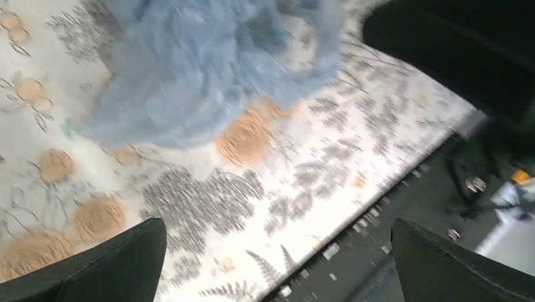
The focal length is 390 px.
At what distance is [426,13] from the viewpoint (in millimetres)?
150

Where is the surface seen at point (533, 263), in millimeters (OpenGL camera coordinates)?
(308, -130, -426)

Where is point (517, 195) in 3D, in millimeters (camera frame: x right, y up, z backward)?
(271, -47, -404)

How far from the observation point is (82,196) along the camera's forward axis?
0.765ft

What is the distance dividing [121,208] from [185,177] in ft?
0.143

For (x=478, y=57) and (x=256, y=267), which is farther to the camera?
(x=256, y=267)

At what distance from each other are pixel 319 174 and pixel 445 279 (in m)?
0.205

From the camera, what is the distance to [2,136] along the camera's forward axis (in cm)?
21.6

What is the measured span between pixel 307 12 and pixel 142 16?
132 millimetres

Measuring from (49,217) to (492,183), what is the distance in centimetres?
37.9

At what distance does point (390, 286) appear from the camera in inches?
13.13

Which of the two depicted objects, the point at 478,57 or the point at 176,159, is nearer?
the point at 478,57

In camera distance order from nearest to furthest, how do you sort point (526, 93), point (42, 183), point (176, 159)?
1. point (526, 93)
2. point (42, 183)
3. point (176, 159)

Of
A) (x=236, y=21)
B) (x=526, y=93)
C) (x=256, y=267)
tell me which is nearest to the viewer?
(x=526, y=93)

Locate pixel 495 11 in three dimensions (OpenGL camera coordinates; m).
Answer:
(0.079, 0.048, -0.132)

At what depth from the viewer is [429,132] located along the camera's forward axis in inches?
13.76

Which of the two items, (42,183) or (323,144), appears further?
(323,144)

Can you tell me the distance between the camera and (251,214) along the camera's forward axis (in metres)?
0.278

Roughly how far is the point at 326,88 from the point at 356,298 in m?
0.176

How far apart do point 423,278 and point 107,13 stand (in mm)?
222

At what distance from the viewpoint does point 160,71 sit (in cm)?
17.6

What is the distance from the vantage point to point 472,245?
375 millimetres

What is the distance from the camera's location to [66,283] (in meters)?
0.084
